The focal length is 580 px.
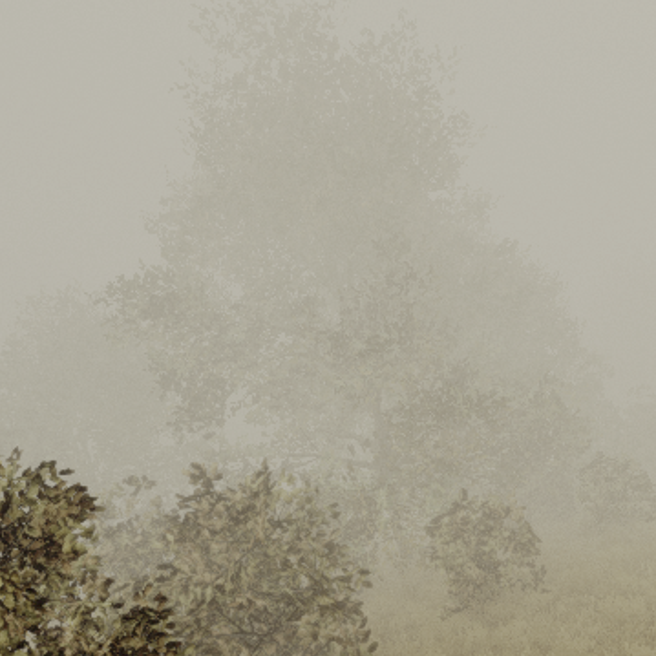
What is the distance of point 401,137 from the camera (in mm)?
16997

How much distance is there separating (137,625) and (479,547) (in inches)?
383

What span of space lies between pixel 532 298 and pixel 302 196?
11.6 metres

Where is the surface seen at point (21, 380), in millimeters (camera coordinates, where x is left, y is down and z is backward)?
(13817, 2576, -27590)

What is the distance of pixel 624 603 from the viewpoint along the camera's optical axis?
8115 mm

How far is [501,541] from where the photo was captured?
10.6 meters

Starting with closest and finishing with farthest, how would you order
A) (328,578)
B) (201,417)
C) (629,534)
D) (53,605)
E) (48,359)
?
(53,605)
(328,578)
(629,534)
(201,417)
(48,359)

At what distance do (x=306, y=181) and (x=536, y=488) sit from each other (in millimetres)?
12964

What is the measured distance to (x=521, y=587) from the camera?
1067 centimetres

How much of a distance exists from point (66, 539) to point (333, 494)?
1353cm

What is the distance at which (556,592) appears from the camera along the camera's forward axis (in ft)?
34.7

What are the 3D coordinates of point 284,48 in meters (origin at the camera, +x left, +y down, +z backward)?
(1.21, -8.17, -18.86)

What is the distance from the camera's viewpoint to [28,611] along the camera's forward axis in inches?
102

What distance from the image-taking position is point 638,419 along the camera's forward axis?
89.7 ft

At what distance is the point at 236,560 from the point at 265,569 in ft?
1.69

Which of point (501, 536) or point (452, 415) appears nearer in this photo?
point (501, 536)

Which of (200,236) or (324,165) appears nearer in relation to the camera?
(324,165)

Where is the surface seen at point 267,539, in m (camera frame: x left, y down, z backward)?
(0.80, 2.87, -7.65)

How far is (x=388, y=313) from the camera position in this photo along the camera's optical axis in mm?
16584

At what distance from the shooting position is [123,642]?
9.37 ft

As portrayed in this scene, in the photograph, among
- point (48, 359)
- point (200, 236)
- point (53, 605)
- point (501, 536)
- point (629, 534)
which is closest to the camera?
point (53, 605)

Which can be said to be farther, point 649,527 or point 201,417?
point 201,417
